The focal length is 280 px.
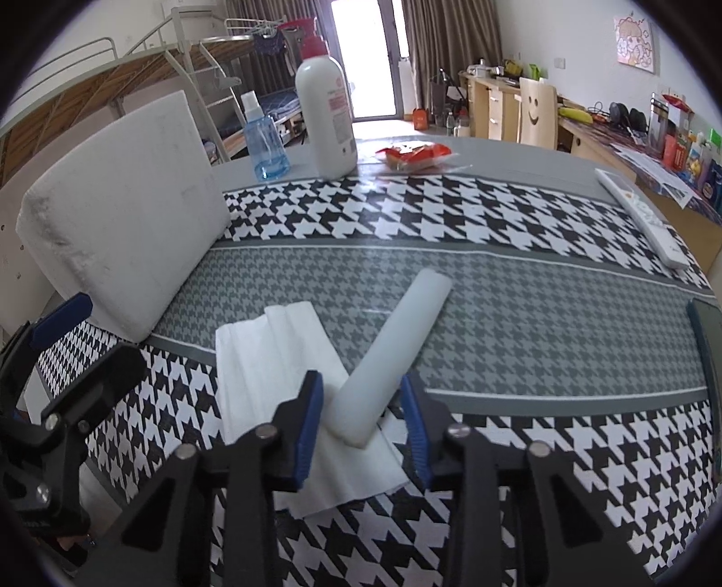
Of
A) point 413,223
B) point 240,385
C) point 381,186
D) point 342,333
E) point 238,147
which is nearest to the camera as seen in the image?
point 240,385

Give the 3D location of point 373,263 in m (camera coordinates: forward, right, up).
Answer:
(0.192, 0.009, 0.031)

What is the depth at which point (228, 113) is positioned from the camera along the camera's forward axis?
8.055 ft

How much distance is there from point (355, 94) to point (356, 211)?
12.836 ft

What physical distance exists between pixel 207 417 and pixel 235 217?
0.742 ft

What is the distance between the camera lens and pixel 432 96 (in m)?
2.375

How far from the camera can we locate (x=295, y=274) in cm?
19.7

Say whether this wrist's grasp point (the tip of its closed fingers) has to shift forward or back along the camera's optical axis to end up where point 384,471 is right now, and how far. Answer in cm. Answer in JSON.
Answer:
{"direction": "back", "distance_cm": 2.4}

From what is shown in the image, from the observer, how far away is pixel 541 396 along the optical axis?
4.47 inches

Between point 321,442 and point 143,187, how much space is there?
22.1 cm

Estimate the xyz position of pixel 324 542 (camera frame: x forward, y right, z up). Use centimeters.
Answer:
(8.7, -1.6, -10.2)

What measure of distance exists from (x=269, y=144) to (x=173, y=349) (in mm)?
279

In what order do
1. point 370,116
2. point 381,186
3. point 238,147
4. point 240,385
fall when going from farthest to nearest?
1. point 370,116
2. point 238,147
3. point 381,186
4. point 240,385

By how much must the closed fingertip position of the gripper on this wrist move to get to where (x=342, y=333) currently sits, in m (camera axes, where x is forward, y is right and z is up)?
(0.029, -0.012, 0.022)

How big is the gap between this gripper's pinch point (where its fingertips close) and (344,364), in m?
0.020

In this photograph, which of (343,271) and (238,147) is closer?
(343,271)

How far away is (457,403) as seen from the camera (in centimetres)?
12.1

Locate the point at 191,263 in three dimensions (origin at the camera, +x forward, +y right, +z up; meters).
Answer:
(0.221, -0.158, 0.041)

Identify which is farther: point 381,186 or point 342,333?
point 381,186

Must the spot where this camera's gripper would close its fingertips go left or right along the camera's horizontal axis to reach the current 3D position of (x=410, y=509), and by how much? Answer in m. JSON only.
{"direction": "right", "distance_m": 0.020}

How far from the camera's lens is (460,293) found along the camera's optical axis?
163mm

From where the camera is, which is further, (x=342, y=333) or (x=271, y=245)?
(x=271, y=245)

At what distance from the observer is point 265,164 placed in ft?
1.048

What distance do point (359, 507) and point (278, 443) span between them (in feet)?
0.184

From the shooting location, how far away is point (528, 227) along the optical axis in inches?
7.70

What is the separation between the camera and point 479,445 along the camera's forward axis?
0.067 m

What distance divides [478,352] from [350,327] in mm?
73
